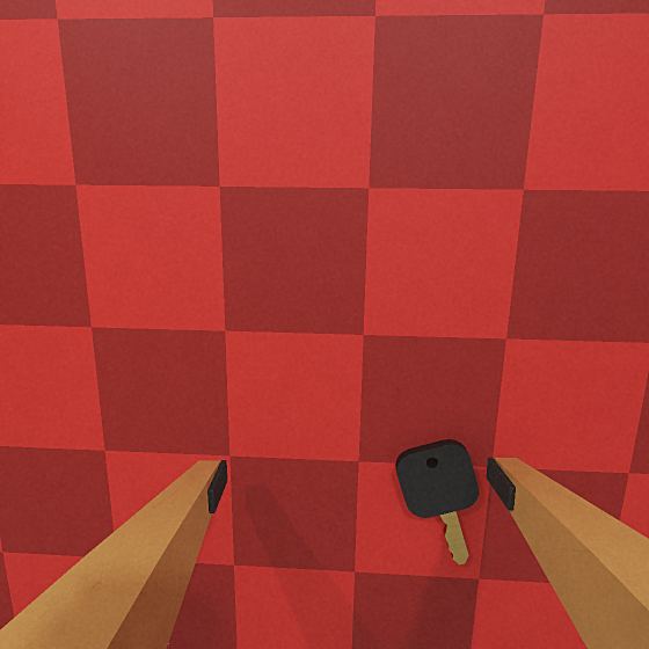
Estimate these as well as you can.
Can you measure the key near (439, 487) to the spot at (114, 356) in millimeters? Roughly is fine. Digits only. 121
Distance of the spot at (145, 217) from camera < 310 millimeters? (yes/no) Yes
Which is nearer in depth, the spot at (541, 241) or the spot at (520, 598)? spot at (541, 241)
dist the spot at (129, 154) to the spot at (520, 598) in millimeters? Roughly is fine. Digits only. 207
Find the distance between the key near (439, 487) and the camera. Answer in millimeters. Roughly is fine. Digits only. 144
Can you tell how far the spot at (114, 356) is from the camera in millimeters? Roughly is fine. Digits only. 144
